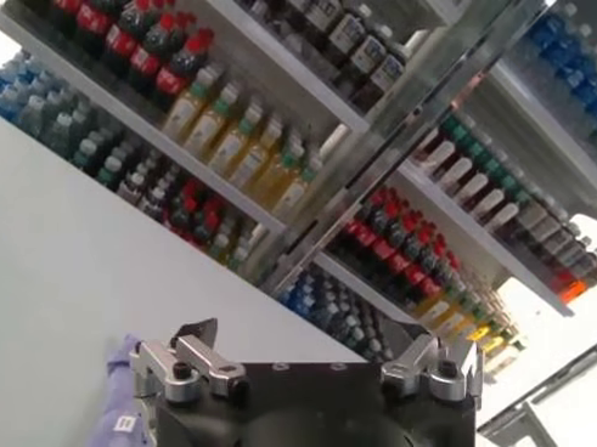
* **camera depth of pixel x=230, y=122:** 106cm
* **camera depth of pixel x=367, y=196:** 101cm
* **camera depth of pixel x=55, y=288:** 35cm
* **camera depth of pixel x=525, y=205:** 125cm
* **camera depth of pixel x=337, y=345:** 65cm
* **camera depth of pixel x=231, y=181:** 109cm
